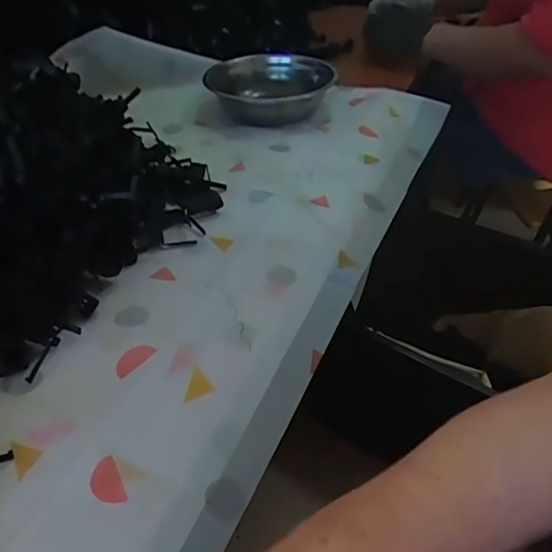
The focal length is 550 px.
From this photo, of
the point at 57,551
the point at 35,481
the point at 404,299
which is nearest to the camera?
the point at 57,551

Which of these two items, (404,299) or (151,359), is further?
(404,299)

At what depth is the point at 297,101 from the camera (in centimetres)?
79.1

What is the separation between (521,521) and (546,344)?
831 millimetres

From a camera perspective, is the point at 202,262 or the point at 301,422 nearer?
the point at 202,262

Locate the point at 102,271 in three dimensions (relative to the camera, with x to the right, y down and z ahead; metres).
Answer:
(-0.170, -0.005, 0.535)

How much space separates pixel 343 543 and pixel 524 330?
0.94 meters

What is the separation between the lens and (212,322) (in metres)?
0.51

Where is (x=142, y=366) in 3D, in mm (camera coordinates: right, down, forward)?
(-112, 76, 461)

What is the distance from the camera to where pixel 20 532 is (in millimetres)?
354

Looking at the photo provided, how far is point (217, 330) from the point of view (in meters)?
0.50

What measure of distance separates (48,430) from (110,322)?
115 mm

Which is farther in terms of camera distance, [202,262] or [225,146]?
[225,146]

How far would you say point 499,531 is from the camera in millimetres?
280

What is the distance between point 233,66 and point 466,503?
30.25 inches

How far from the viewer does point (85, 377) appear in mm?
455

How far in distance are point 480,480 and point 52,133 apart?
0.48 m

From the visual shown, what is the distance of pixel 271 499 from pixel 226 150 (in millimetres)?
580

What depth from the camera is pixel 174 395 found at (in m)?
0.44

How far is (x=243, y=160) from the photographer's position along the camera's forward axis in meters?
0.73

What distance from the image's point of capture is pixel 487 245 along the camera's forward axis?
1079 mm

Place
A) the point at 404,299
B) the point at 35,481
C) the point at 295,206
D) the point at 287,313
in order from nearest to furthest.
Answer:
1. the point at 35,481
2. the point at 287,313
3. the point at 295,206
4. the point at 404,299

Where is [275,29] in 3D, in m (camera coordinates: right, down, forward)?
(-0.001, -0.521, 1.155)
